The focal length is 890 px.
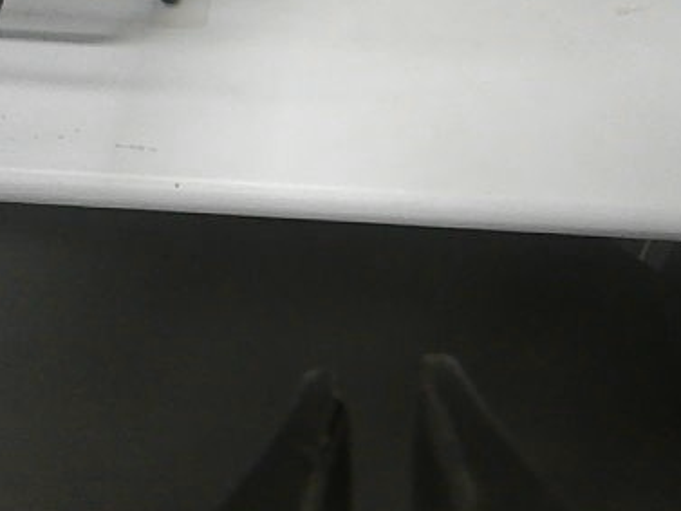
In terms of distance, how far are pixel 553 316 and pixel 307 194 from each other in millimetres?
806

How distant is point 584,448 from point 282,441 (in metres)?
1.073

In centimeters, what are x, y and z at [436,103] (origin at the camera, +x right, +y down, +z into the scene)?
(4.8, -7.6, 44.3)

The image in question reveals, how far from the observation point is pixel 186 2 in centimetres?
47.4

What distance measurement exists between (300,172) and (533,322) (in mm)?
797

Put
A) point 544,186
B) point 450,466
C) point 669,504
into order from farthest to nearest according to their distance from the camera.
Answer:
point 669,504
point 544,186
point 450,466

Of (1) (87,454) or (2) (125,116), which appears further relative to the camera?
(1) (87,454)

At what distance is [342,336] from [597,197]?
78.0 centimetres

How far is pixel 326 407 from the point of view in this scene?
0.330ft

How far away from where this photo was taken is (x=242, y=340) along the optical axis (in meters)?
1.183

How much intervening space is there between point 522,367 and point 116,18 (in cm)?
80.5

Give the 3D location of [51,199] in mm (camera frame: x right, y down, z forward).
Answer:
(-140, -27, 437)

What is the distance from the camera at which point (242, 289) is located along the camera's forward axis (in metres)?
1.206

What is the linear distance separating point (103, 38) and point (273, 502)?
1.391ft

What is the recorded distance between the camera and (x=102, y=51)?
46.2 cm

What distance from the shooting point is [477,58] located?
17.84 inches

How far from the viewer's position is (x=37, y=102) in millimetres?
450

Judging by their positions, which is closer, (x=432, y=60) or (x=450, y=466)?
(x=450, y=466)

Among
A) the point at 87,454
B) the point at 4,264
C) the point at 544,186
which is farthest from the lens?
the point at 4,264

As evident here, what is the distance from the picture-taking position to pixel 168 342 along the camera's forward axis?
3.904 ft

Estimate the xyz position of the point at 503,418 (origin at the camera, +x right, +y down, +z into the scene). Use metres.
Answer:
(0.202, 0.201, 1.119)

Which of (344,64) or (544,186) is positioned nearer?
(544,186)

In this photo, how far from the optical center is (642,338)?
1.147 m
